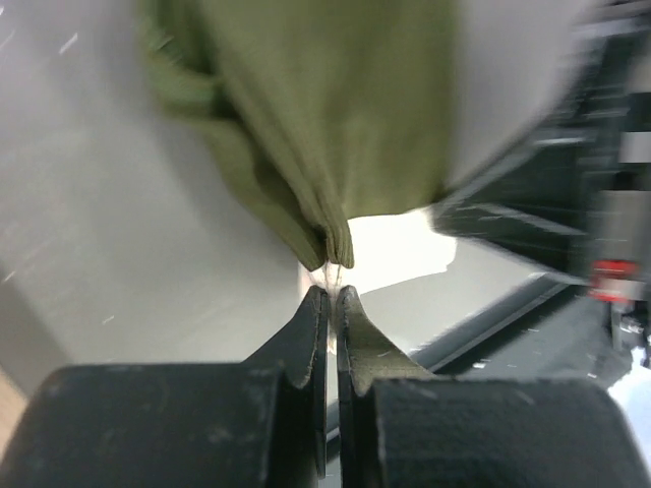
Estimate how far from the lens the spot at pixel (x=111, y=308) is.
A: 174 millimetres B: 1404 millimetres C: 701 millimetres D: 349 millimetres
A
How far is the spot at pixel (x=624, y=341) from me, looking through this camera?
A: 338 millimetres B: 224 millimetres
A
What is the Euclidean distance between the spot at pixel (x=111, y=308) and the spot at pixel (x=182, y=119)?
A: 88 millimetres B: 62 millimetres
A
